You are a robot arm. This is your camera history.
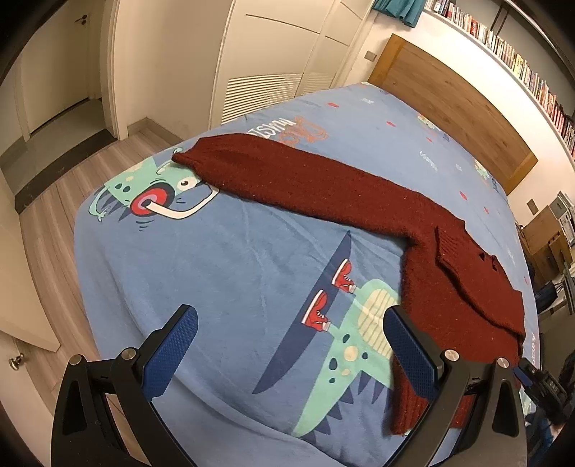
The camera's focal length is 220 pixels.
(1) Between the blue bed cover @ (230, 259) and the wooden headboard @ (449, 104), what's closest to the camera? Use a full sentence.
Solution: Of the blue bed cover @ (230, 259) and the wooden headboard @ (449, 104), the shallower in depth is the blue bed cover.
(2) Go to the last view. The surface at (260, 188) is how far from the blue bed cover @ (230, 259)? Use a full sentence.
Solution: The straight-line distance between the blue bed cover @ (230, 259) and the surface at (260, 188) is 111 mm.
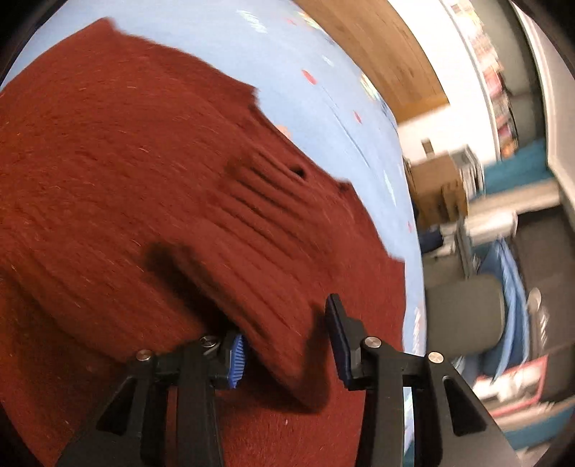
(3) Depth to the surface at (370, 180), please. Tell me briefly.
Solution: The scene depth at the surface at (370, 180) is 493 mm.
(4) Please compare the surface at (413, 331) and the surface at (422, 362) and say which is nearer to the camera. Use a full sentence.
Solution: Of the surface at (413, 331) and the surface at (422, 362), the one in front from the camera's view is the surface at (422, 362).
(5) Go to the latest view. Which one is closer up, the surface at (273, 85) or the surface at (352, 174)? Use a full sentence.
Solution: Between the surface at (273, 85) and the surface at (352, 174), the lens is nearest to the surface at (273, 85).
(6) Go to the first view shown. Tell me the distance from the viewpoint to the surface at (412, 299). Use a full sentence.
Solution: The surface at (412, 299) appears at a camera distance of 247 mm.
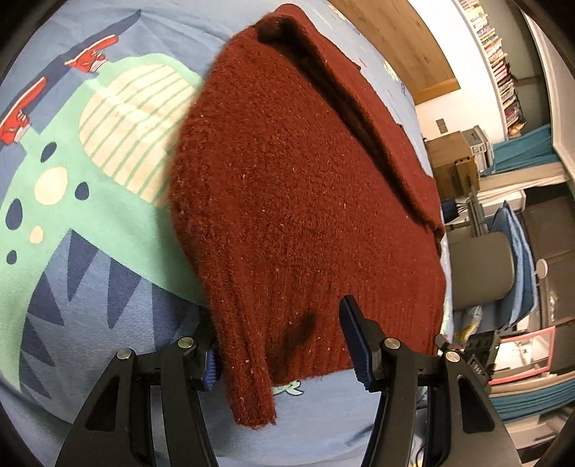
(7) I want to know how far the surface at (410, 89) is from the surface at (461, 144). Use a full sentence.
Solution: distance from the surface at (410, 89) to the surface at (461, 144) is roughly 683 mm
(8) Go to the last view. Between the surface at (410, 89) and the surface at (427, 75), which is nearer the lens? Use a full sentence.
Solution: The nearer to the camera, of the surface at (427, 75) and the surface at (410, 89), is the surface at (427, 75).
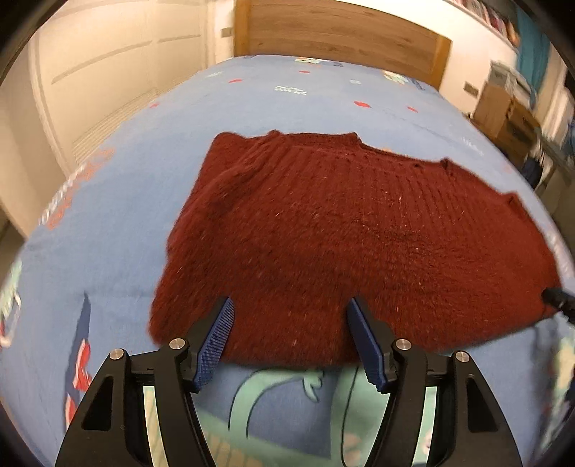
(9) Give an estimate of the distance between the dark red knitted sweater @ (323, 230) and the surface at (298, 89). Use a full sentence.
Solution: In the real scene, the dark red knitted sweater @ (323, 230) and the surface at (298, 89) are separated by 554 mm, point to point.
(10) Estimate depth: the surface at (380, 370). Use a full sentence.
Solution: Along the camera's viewing axis, the surface at (380, 370) is 66 mm out.
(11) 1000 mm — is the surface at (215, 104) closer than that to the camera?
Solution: yep
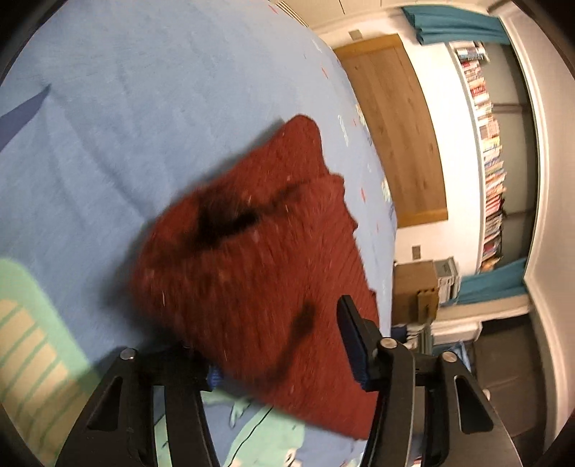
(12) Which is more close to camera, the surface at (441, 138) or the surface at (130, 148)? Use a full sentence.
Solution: In the comparison between the surface at (441, 138) and the surface at (130, 148), the closer to the camera is the surface at (130, 148).
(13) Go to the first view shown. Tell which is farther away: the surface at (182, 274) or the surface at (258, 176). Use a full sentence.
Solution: Of the surface at (182, 274) and the surface at (258, 176), the one with the larger depth is the surface at (258, 176).
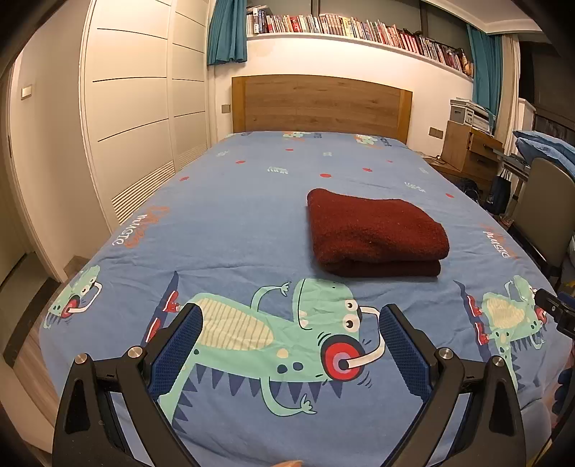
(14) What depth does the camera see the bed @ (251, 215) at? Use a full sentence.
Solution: In this image, the depth of the bed @ (251, 215) is roughly 504 mm.
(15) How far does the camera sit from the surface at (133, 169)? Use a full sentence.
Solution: As far as I can tell, the surface at (133, 169) is 904 mm from the camera.
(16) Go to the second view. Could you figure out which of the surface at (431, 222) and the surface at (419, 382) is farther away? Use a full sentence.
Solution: Comparing the surface at (419, 382) and the surface at (431, 222), the more distant object is the surface at (431, 222).
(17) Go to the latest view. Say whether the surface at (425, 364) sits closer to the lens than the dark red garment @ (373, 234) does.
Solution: yep
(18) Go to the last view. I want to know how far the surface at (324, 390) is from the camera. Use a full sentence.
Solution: The surface at (324, 390) lies at roughly 208 mm from the camera.
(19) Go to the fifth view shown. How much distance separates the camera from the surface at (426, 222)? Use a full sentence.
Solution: Seen from the camera, the surface at (426, 222) lies at a depth of 1631 mm.
